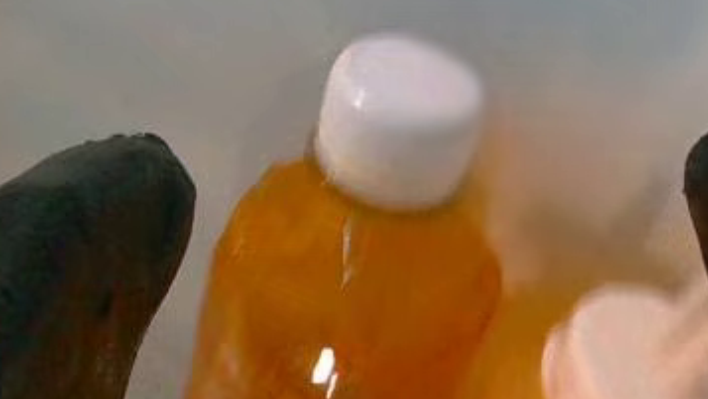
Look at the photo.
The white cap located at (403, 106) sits 140 millimeters from the camera.
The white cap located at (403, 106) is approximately 29 millimeters in width.
